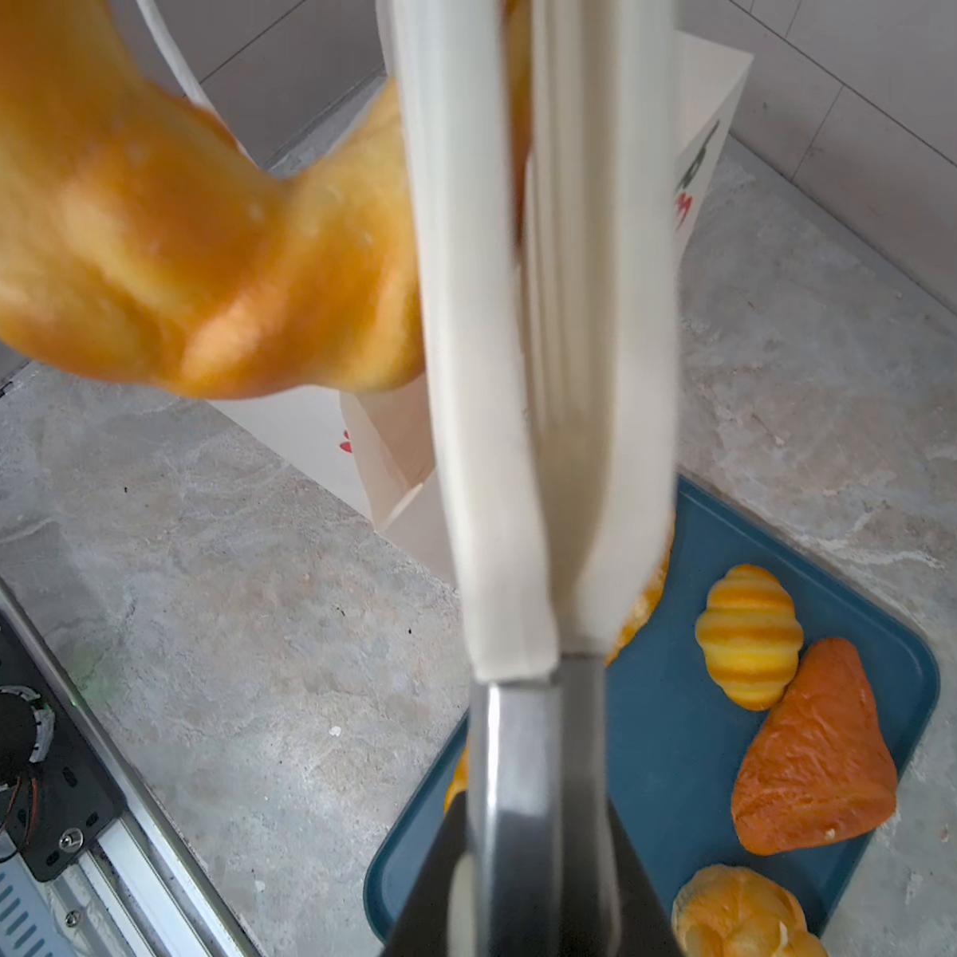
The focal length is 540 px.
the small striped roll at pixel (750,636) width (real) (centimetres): 7
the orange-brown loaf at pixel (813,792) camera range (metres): 0.34
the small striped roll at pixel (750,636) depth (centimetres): 36
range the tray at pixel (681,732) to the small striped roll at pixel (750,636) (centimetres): 9
